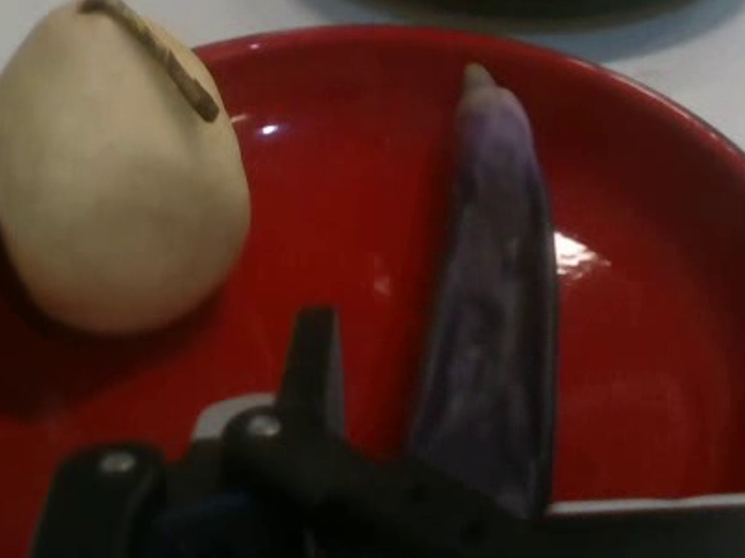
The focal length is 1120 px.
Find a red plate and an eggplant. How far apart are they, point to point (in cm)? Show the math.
Red plate: at (697, 388), depth: about 29.6 cm
Eggplant: at (482, 421), depth: about 24.2 cm
Gap across the image: about 6.2 cm
Depth gap = 29.6 - 24.2 = 5.4 cm
Total distance = sqrt(gap across the image^2 + depth gap^2) = sqrt(6.2^2 + 5.4^2) = 8.2 cm
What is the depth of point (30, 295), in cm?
29.8
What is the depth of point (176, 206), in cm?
28.2
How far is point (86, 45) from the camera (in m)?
0.277
